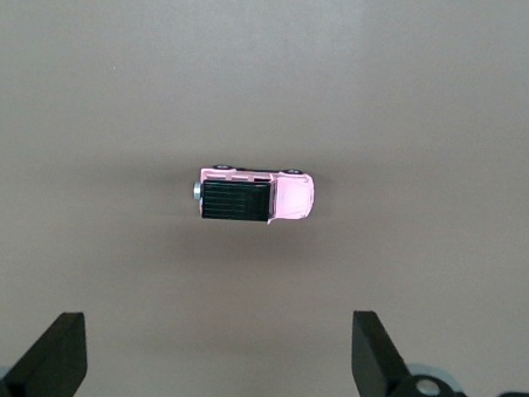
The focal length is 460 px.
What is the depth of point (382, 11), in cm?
48.8
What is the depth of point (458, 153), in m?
0.514
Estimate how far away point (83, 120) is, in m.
0.509
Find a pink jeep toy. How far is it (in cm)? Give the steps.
Pixel: (229, 193)
Endpoints: (193, 190), (312, 198)
Apparent span = √((312 - 193)² + (198 - 190)²) = 119 px
Actual span ≈ 12.7 cm
Depth = focal length × actual span / apparent span = 460 × 12.7 / 119 = 49.1 cm
